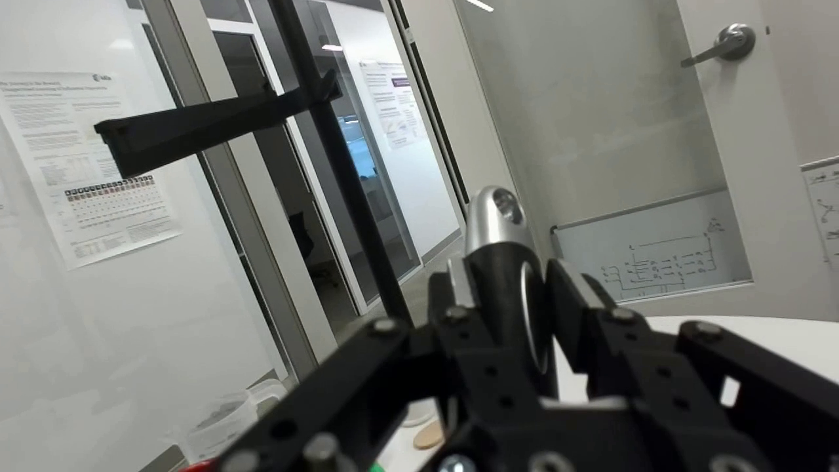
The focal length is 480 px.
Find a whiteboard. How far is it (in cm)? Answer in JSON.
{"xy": [663, 250], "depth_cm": 165.4}
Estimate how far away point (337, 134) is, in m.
0.58
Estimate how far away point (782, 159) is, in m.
1.36
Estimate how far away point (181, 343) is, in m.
2.36
